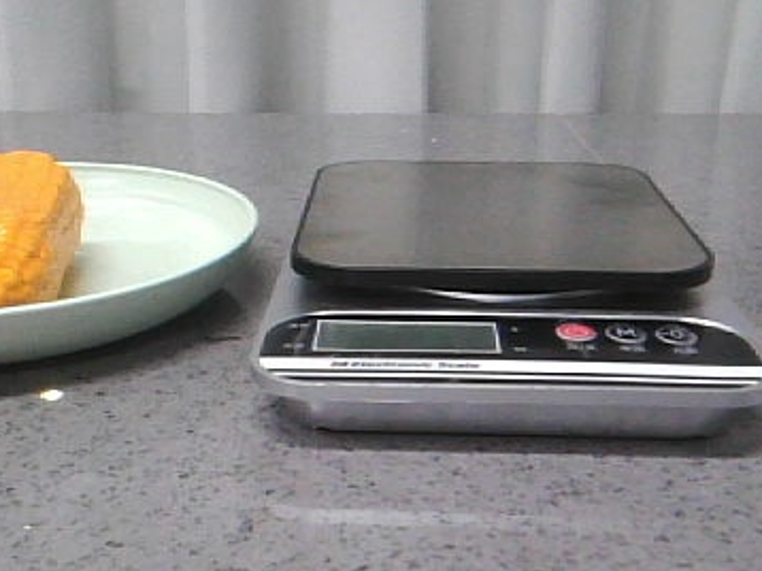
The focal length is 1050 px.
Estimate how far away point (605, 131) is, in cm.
81.5
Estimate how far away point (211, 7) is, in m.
0.74
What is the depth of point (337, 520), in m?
0.29
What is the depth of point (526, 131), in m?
0.82
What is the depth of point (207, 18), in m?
0.74
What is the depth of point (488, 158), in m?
0.85
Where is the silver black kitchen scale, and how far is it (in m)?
(501, 299), 0.331 m
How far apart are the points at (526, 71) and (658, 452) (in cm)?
57.5
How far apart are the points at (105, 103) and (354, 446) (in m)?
0.61
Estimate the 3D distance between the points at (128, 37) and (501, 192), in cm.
31.7
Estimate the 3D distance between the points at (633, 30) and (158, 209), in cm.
48.2
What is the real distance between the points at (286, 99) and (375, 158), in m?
0.11
